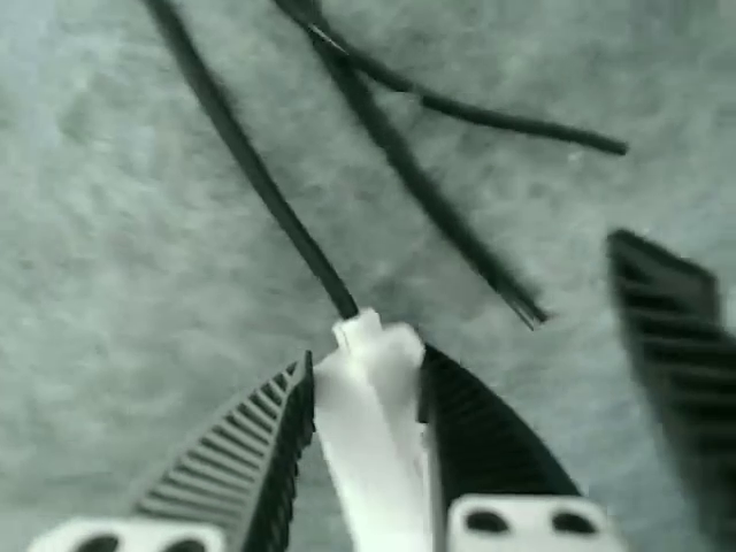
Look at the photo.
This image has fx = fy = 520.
What's the camera depth reading for the spot at pixel (x=397, y=43)? Roughly is fine.
approx. 91 mm
Range to the spot at pixel (x=650, y=41)? Roughly is fine.
approx. 92 mm
What is the true 3D distance from the spot at pixel (x=299, y=185) to the spot at pixel (x=170, y=398)? Roughly is fine.
approx. 57 mm
Say the depth of the spot at pixel (x=357, y=98). Roughly is fine.
approx. 94 mm
Estimate the distance from the camera to the spot at pixel (x=299, y=185). Roughly is fine.
approx. 100 mm
What's the depth to the spot at pixel (x=152, y=216)? Roughly is fine.
approx. 102 mm
If I'm looking through this camera, how far away is the spot at pixel (x=521, y=179)? Roughly is fine.
approx. 101 mm
Need depth of the spot at pixel (x=170, y=398) from the camera. Roughly is fine.
approx. 118 mm
